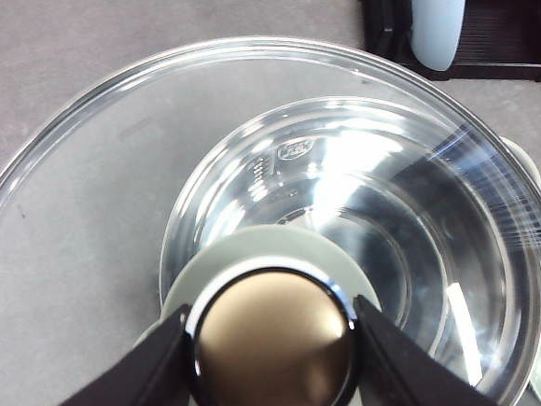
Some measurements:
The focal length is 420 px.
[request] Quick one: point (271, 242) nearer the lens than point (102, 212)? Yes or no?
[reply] yes
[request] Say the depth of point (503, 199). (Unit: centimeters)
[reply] 17.6
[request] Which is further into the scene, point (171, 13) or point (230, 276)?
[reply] point (171, 13)
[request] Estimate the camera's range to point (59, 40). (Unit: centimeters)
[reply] 47.8
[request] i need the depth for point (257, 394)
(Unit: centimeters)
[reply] 9.9
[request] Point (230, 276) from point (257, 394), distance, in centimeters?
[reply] 2.8
